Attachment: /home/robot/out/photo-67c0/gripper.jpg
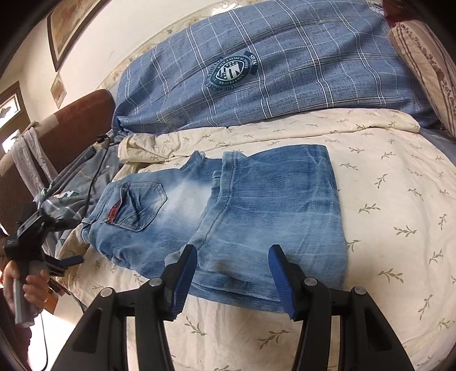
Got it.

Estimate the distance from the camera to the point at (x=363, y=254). Approximately 12.1 cm.
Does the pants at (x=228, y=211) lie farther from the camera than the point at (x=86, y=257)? No
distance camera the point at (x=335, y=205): Approximately 14.8 cm.
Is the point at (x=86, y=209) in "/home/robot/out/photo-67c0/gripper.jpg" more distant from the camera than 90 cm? No
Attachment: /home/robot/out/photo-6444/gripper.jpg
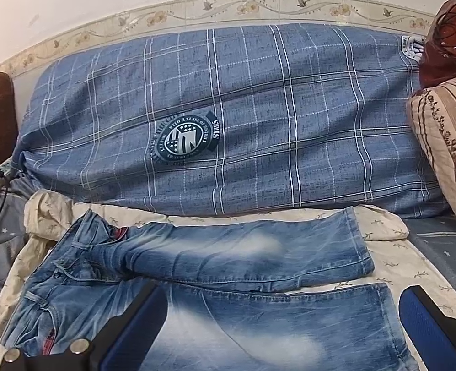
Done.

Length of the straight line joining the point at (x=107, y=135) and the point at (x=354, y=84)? Somewhere around 60.4 cm.
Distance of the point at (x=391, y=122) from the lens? Somewhere near 56.8 cm.
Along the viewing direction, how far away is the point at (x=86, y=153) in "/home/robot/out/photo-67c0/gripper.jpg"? The point at (x=86, y=153) in "/home/robot/out/photo-67c0/gripper.jpg" sits about 51.4 cm away.
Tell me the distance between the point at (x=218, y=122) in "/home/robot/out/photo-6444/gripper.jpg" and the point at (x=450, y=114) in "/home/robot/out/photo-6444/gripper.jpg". Looks like 47.6 cm.
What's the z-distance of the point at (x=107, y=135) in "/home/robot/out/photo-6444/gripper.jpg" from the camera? Around 65.2 cm.
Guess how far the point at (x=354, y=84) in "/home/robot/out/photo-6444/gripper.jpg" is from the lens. 57.2 cm from the camera.
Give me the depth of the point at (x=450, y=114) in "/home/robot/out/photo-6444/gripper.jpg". Its depth is about 37.8 cm.
